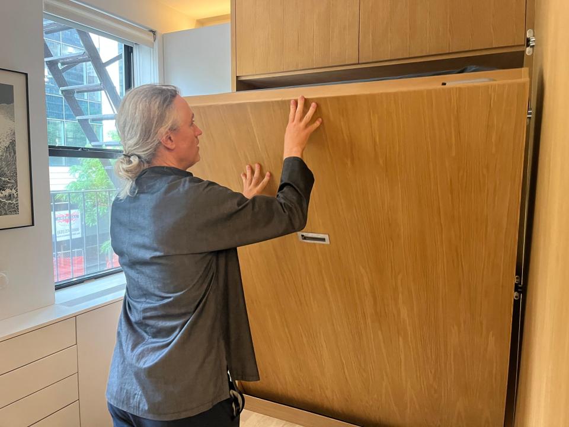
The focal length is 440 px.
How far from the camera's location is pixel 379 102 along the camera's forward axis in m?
1.19

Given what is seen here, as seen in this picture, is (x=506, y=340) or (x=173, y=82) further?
(x=173, y=82)

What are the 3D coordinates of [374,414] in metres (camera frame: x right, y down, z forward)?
(0.40, 0.88, 1.94)

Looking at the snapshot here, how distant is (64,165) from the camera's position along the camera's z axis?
8.73 ft

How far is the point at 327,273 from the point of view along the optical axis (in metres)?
1.66

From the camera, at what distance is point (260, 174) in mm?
1531

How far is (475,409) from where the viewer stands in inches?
67.3

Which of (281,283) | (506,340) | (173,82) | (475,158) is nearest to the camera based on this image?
(475,158)

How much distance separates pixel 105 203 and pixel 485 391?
247 cm

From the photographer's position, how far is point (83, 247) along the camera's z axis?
9.27 feet

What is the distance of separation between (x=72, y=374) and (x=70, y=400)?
125 mm

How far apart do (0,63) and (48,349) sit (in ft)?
4.48

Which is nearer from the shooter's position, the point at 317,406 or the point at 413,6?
the point at 413,6

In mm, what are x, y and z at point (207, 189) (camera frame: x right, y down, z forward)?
(-209, -65, 1202)

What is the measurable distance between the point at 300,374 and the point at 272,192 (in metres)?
0.93

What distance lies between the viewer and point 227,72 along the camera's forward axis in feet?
9.27

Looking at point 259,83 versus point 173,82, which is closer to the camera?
point 259,83

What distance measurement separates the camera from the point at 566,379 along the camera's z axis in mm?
610

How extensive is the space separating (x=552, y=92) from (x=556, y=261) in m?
0.39

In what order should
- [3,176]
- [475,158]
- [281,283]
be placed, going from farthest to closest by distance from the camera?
[3,176] > [281,283] > [475,158]

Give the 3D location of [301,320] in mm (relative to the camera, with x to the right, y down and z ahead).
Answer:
(73, 446, 1838)

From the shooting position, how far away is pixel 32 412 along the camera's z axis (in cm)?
200

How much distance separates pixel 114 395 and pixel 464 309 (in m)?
1.15
